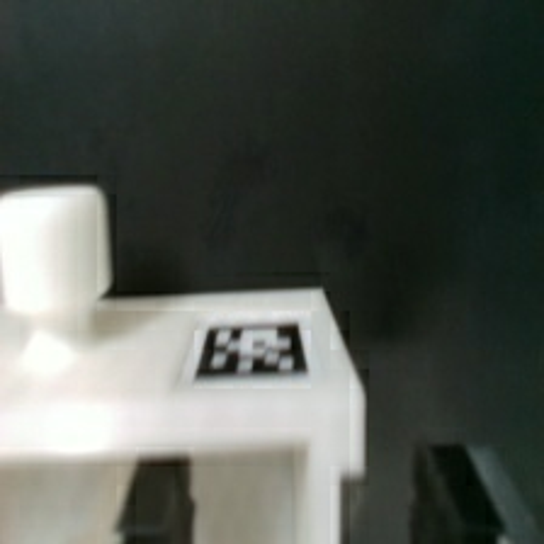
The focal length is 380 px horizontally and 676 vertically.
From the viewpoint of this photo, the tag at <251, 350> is 7.2 centimetres away.
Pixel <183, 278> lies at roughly 10.4 centimetres from the camera.
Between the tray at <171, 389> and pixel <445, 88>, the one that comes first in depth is the tray at <171, 389>.
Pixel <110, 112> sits 9.8 centimetres from the camera.
